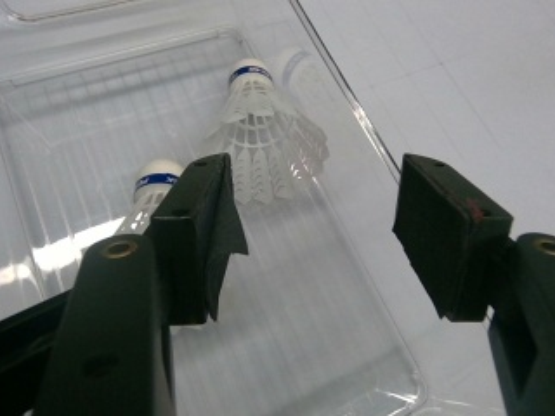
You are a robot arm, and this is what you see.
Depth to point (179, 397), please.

about 0.17m

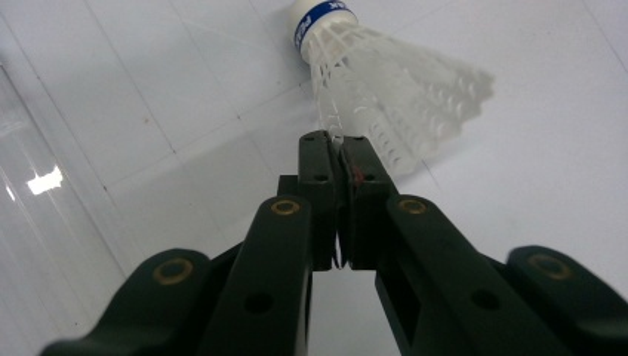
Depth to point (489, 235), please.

about 0.14m

